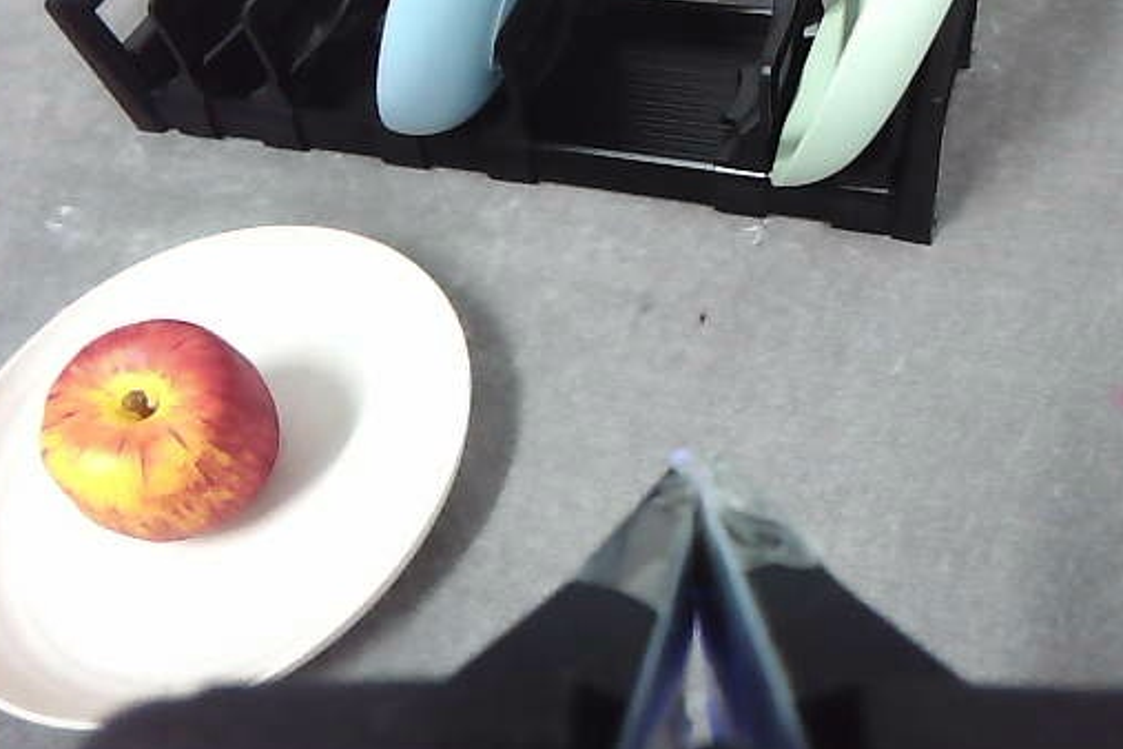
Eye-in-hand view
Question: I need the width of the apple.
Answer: 0.07 metres

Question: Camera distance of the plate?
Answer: 0.39 metres

